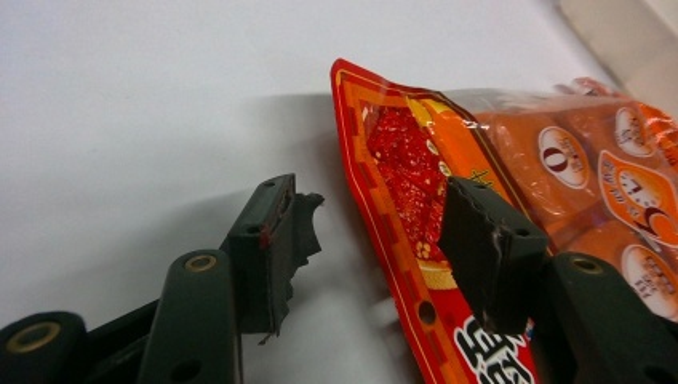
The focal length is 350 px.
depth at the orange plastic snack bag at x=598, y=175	18.8 cm.
